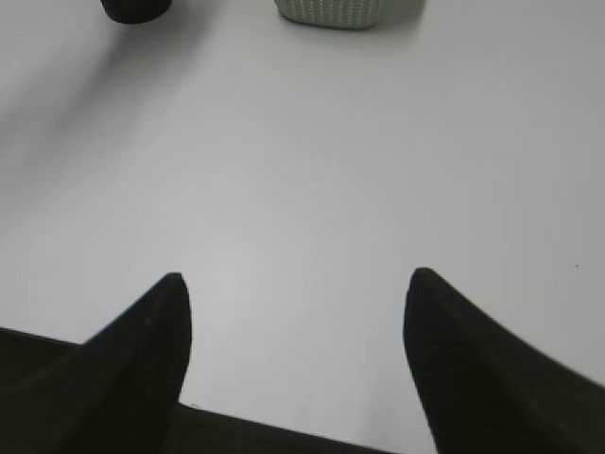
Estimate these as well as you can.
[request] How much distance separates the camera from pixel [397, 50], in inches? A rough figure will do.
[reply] Looking through the camera, pixel [397, 50] is about 19 in away.
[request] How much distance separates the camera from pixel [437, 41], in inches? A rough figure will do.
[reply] Looking through the camera, pixel [437, 41] is about 19 in away.
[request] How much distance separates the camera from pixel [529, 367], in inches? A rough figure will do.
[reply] Looking through the camera, pixel [529, 367] is about 3 in away.
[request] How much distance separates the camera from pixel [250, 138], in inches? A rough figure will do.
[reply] Looking through the camera, pixel [250, 138] is about 17 in away.
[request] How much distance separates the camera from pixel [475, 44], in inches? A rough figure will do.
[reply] Looking through the camera, pixel [475, 44] is about 19 in away.
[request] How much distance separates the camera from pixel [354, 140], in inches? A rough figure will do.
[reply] Looking through the camera, pixel [354, 140] is about 17 in away.
